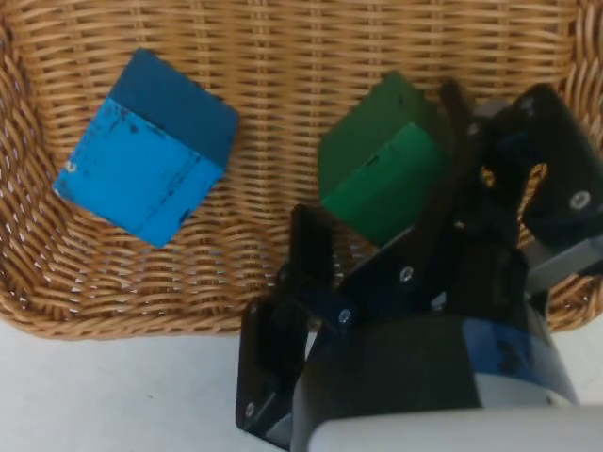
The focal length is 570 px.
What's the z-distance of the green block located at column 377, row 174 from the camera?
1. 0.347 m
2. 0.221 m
2. 0.221 m
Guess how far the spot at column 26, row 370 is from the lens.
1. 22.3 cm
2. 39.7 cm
2. 39.7 cm
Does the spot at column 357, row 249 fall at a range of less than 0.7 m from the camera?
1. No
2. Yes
2. Yes
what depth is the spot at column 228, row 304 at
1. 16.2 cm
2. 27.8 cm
2. 27.8 cm
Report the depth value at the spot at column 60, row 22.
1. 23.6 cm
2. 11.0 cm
1. 23.6 cm
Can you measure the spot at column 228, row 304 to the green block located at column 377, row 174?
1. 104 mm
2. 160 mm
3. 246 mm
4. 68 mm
1. 104 mm
